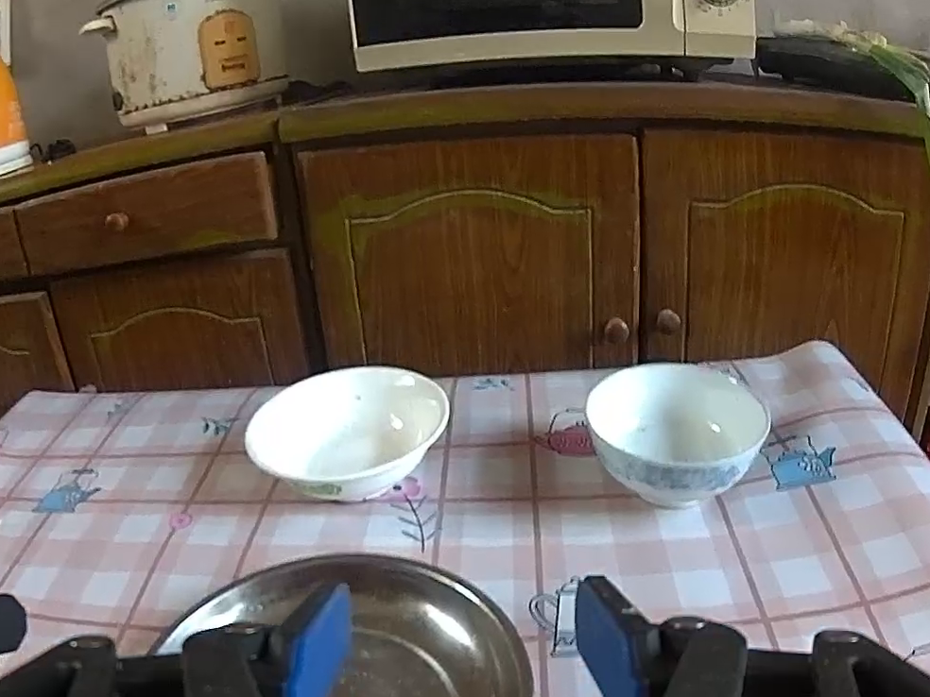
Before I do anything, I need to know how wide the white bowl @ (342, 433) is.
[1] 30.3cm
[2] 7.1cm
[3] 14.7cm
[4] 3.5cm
[3]
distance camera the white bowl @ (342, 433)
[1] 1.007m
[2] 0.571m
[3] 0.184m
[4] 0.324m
[2]
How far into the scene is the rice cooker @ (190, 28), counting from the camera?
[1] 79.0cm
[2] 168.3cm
[1]
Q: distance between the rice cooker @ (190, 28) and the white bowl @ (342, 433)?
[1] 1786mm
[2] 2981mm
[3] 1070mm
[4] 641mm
[4]
